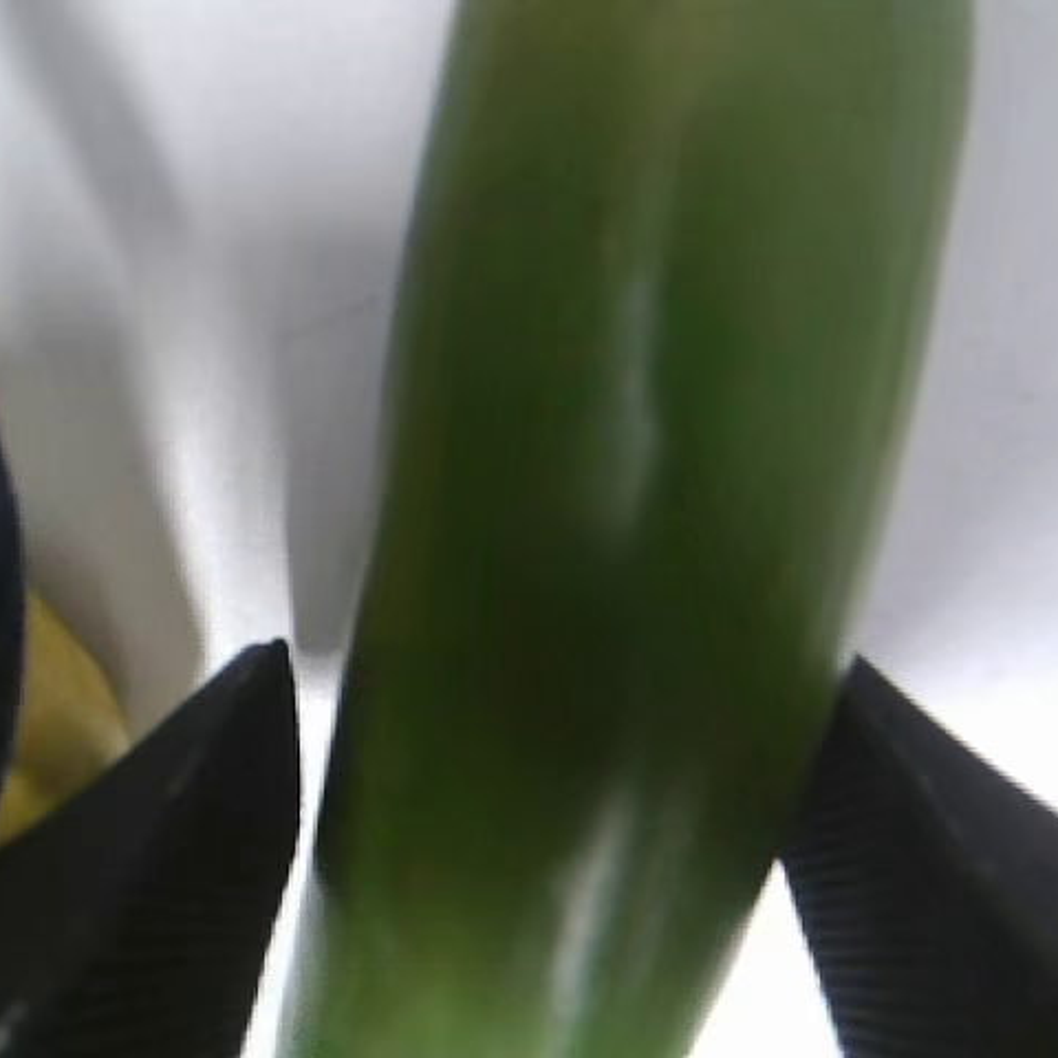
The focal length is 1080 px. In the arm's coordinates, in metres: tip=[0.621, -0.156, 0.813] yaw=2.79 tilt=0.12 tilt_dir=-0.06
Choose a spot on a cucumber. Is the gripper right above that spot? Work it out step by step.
Cucumber: pixel (675, 243)
Going straight down, the gripper lands at: (534, 716)
Offset right in the image ≈ 0.013 m
Offset up in the image ≈ 0.055 m
Image right, in the arm's axes = (cos(yaw), sin(yaw)) = (cos(2.79), sin(2.79)) = (-0.939, 0.344)
Image up, in the arm's axes = (-sin(yaw), cos(yaw)) = (-0.344, -0.939)
Move = offset right × image right + offset up × image up = 0.013 × (-0.939, 0.344) + 0.055 × (-0.344, -0.939) = (-0.031, -0.047) m
Goal = tip + move = (0.621, -0.156) + (-0.031, -0.047) = (0.590, -0.203) m
Distance to move = √((-0.031)² + (-0.047)²) = 0.056 m
Lined up (within 0.02 m)? 0.056 ≥ 0.02, so no
